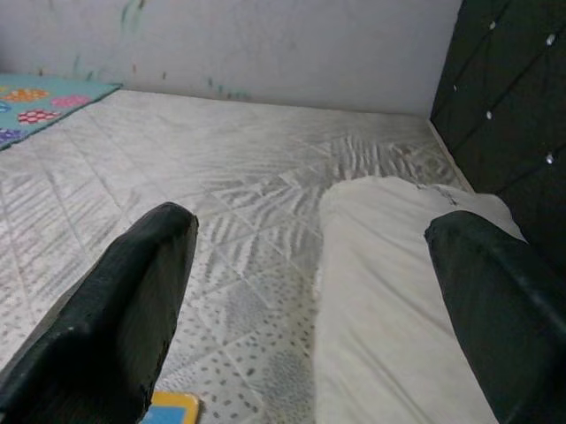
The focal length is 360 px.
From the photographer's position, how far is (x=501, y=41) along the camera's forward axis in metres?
0.85

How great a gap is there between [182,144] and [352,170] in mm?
492

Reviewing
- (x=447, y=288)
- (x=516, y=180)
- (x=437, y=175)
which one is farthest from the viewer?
(x=437, y=175)

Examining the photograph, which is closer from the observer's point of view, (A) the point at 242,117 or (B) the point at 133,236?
(B) the point at 133,236

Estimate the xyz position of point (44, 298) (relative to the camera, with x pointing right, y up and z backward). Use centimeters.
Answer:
(-37.3, -14.0, -55.9)

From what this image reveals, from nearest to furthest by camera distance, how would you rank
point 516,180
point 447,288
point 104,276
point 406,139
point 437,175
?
point 104,276, point 447,288, point 516,180, point 437,175, point 406,139

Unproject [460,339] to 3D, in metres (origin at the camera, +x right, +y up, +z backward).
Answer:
(0.043, -0.032, -0.088)

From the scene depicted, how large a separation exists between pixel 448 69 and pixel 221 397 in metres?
1.16

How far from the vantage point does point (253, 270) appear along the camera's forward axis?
0.64 m

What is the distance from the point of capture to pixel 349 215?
0.59m

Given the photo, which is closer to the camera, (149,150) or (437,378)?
(437,378)

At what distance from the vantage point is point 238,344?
0.51 metres

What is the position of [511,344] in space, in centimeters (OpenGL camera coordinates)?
(4.3, -2.6, -6.9)

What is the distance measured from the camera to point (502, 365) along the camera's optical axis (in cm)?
7.2

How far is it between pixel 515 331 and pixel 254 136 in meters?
1.09

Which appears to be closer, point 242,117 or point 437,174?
point 437,174

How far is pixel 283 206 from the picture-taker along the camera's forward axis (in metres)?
0.81

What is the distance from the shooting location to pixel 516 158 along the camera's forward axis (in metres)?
0.74

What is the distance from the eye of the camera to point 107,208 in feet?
2.50

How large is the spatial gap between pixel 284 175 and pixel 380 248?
491 mm

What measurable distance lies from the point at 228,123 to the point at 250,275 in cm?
71.2

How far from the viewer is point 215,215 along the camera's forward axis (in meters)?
0.77

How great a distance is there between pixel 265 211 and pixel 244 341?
32.8cm
